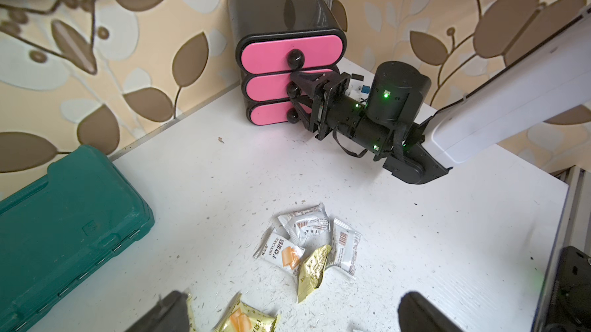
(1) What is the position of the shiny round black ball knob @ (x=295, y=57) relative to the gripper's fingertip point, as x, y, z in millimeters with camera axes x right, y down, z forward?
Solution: [0, -244, 287]
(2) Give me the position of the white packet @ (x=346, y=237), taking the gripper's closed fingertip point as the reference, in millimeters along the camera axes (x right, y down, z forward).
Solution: [84, 44, 269]
